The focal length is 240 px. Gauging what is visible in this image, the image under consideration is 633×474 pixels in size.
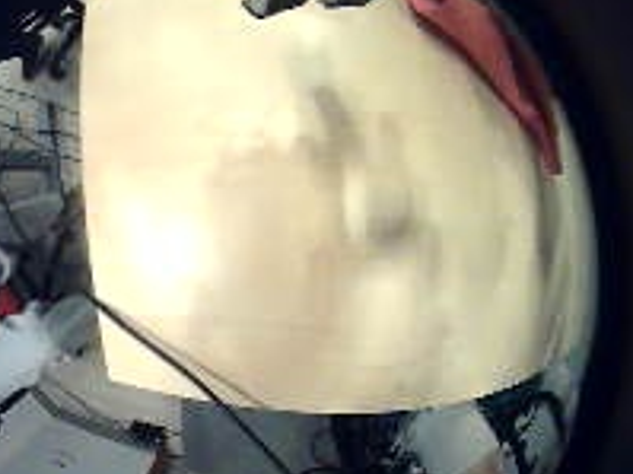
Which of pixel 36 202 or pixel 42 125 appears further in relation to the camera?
pixel 42 125

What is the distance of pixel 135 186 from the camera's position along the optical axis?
0.14 metres

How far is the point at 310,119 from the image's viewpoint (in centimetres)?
17.2

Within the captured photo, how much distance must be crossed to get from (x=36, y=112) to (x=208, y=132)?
138.9 cm

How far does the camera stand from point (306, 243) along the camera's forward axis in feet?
0.59

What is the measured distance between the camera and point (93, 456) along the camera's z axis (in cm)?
58.5

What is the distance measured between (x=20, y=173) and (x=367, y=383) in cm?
164.2

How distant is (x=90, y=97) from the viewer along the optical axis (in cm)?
12.5

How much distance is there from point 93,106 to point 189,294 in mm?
182

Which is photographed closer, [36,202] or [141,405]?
[36,202]

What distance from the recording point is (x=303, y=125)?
0.17m

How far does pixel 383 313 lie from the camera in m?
0.20

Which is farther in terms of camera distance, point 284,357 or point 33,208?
point 33,208

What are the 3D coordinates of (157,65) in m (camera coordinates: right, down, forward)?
(-0.098, -0.142, 0.140)

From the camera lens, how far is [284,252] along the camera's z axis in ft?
0.58

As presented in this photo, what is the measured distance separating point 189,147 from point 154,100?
0.163 feet

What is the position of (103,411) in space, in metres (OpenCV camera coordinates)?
(-1.143, 1.100, 0.781)

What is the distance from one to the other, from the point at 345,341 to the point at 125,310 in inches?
7.49

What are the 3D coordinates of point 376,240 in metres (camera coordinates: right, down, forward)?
(0.044, 0.002, 0.192)

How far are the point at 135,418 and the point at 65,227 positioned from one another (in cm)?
120.3

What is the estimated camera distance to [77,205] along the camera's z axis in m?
0.65
